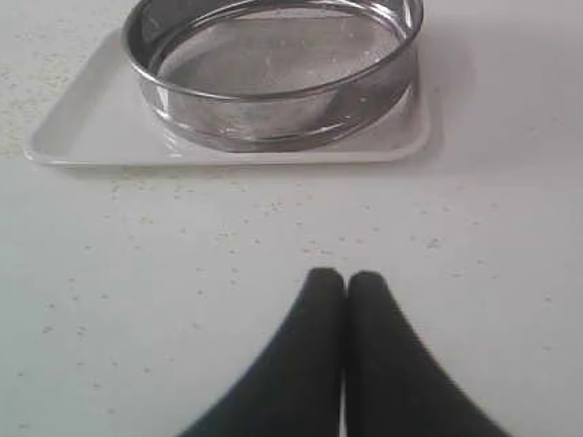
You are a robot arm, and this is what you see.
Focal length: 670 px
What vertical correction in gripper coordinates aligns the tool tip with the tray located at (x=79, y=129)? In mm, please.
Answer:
The gripper's vertical error to the tray located at (x=79, y=129), expressed in its own frame, is 79 mm down.
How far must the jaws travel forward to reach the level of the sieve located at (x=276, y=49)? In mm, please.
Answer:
417 mm more.
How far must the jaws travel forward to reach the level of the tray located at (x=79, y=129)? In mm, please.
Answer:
331 mm more.
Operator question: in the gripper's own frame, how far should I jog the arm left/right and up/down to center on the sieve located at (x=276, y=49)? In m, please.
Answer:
Move the gripper 0.049 m left and 0.043 m down.
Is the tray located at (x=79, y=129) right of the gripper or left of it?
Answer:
Left, that's it.
